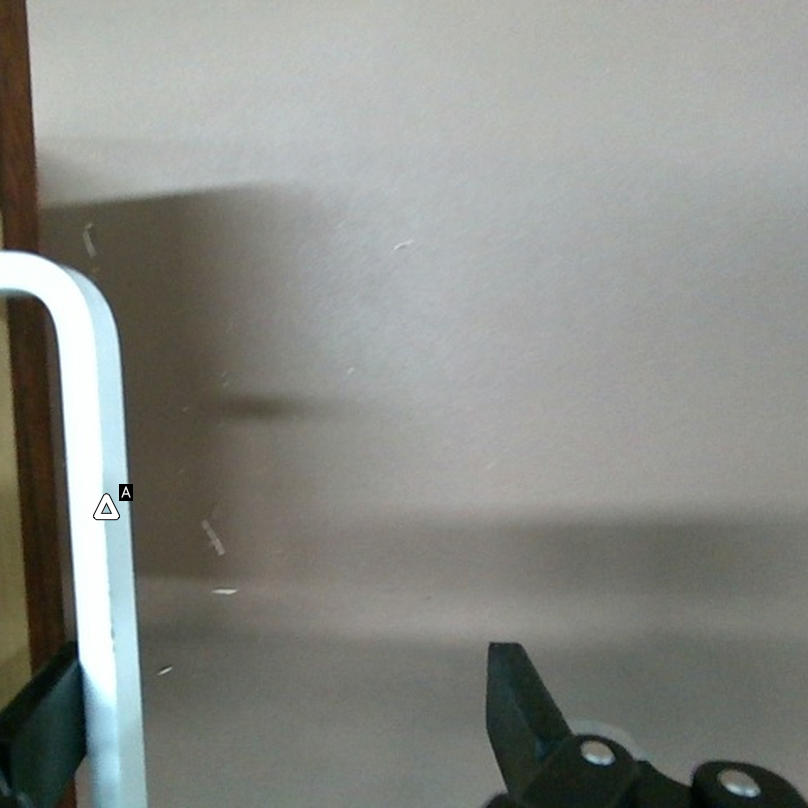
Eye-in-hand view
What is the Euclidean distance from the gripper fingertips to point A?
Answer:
66mm
